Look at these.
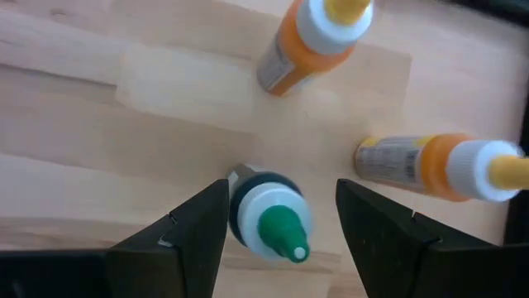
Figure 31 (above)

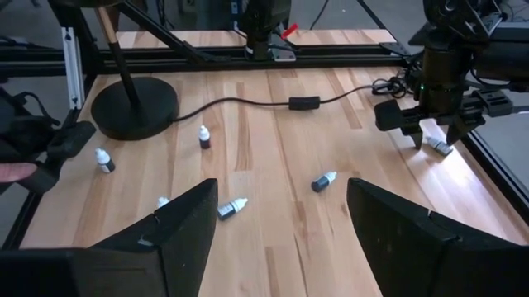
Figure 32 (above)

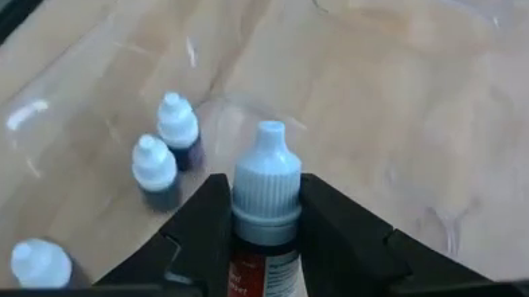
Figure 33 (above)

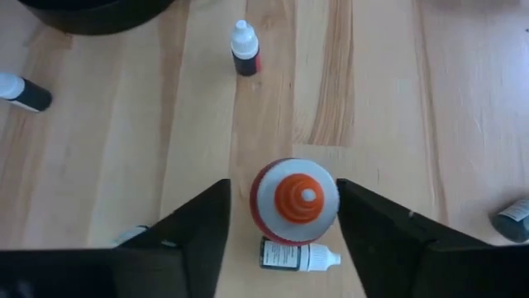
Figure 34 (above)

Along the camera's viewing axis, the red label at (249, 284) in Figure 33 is 4.0in out.
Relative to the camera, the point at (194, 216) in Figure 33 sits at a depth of 3.2in.
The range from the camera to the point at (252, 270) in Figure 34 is 6.7in.
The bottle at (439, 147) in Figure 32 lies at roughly 19.3in from the camera.
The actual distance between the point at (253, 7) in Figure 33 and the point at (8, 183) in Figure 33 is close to 7.0in.
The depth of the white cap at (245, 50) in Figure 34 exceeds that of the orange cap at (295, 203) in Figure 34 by 3.6in.
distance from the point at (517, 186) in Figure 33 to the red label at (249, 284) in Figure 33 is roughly 7.0in
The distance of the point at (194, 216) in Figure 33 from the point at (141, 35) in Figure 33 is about 8.3in.
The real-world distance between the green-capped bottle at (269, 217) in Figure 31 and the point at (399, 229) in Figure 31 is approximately 1.8in.
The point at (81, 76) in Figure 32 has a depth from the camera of 20.6in.
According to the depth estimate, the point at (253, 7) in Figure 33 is 11.1in from the camera.
